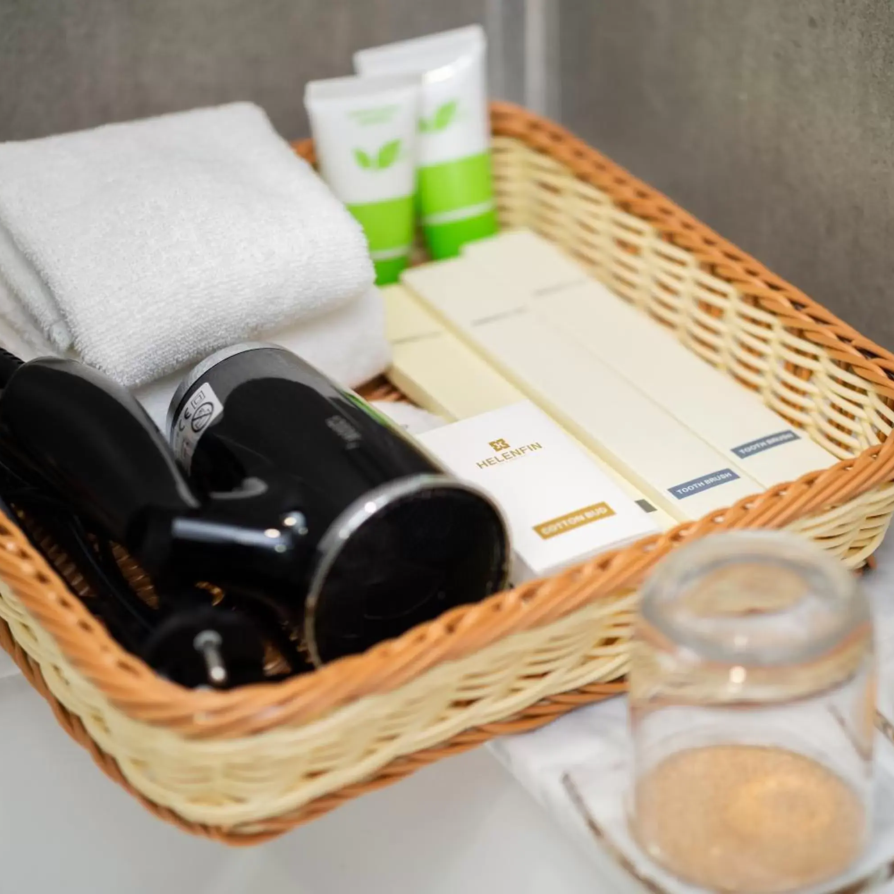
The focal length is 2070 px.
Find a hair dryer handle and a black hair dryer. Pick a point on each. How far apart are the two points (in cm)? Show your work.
Hair dryer handle: at (93, 446), depth ≈ 64.6 cm
Black hair dryer: at (249, 504), depth ≈ 62.6 cm
Gap in the image plane ≈ 5.4 cm
Depth gap = 64.6 - 62.6 = 2.0 cm
Distance = √(gap in the image plane² + depth gap²) = √(5.4² + 2.0²) = 5.8 cm
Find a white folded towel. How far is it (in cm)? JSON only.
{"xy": [308, 339], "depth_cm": 77.4}
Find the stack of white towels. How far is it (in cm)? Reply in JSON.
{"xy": [166, 252], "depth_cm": 73.5}
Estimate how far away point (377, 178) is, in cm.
82.8
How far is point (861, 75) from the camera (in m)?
0.77
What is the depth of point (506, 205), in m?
0.91
